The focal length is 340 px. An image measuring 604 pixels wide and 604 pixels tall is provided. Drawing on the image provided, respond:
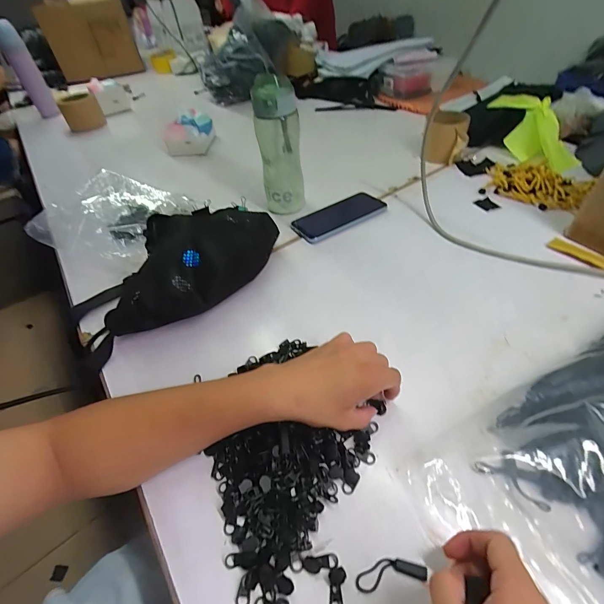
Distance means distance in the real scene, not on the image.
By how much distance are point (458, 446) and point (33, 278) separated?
6.054 feet

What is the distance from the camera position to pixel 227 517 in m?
0.292

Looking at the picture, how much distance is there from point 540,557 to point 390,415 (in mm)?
153

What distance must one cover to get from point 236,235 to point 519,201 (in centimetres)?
49.7

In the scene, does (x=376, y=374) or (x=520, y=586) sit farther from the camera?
(x=376, y=374)

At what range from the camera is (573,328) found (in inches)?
16.08

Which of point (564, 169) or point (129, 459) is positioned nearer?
point (129, 459)

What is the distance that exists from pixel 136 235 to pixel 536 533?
23.76 inches

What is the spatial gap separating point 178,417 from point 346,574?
7.25 inches

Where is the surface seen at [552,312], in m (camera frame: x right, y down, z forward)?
(0.319, 0.013, 0.427)

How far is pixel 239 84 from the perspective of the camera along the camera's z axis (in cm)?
98.5

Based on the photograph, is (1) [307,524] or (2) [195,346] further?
(2) [195,346]

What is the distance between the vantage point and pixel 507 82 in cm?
93.1

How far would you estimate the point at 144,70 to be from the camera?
4.687 ft

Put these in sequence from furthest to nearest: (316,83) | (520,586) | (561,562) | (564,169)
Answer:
(316,83), (564,169), (561,562), (520,586)

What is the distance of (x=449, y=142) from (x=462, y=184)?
0.103 m

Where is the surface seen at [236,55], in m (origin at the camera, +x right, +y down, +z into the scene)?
(-0.176, -0.667, 0.906)

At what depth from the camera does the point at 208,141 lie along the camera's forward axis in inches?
31.80

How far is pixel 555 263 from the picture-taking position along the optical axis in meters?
0.486

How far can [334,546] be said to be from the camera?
276 millimetres

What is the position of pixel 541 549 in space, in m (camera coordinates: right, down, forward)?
(0.191, 0.198, 0.268)

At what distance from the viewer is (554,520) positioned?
11.01 inches

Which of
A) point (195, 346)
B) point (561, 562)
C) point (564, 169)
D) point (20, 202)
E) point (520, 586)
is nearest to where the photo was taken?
point (520, 586)
